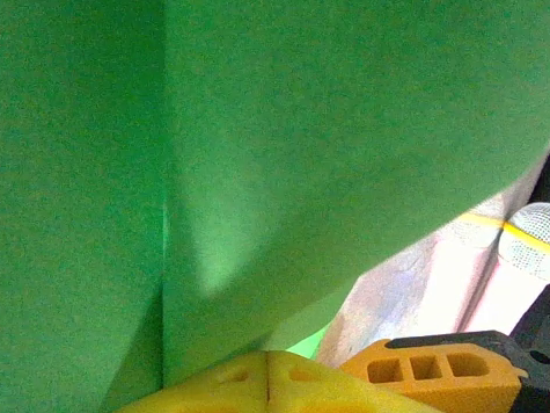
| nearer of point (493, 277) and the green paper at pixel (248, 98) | the green paper at pixel (248, 98) |
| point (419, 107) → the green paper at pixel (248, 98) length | 2.8 cm |
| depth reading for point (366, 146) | 6.9 cm |
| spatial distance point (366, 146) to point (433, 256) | 14.5 cm |
